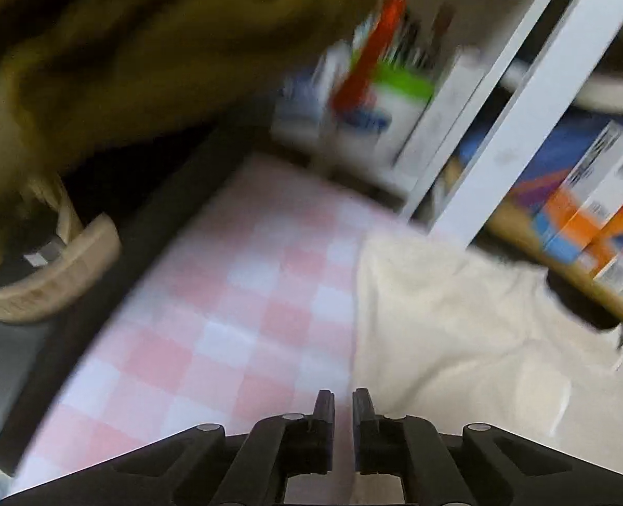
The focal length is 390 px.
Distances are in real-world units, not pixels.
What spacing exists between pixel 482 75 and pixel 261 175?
0.777 feet

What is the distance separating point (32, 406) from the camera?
0.350 feet

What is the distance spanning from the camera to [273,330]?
6.93 inches

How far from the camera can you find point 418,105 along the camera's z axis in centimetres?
35.8

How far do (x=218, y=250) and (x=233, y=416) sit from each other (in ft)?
0.303

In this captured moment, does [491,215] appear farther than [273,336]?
Yes

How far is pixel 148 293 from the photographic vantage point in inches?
6.50

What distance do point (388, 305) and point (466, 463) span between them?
0.143 meters

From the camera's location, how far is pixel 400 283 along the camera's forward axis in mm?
234

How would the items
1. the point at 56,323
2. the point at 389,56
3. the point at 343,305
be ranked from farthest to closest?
1. the point at 389,56
2. the point at 343,305
3. the point at 56,323

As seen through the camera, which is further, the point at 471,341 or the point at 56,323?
the point at 471,341

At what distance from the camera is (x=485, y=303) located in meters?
0.253

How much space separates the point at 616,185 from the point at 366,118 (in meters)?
0.262

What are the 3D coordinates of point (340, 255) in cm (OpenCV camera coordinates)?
(1.8, 0.2, 23.5)

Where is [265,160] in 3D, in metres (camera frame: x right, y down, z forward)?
(-0.035, -0.070, 0.288)

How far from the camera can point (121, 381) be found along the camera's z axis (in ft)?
0.429

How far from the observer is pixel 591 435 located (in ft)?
0.642

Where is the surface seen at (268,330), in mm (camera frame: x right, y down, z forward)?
(-20, 35, 175)

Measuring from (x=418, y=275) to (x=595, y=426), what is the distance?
17.9 cm

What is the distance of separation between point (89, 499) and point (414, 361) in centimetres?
17.0

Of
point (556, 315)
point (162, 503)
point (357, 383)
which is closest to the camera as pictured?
point (162, 503)

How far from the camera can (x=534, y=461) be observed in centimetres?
6.6

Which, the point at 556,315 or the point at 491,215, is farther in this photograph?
the point at 491,215
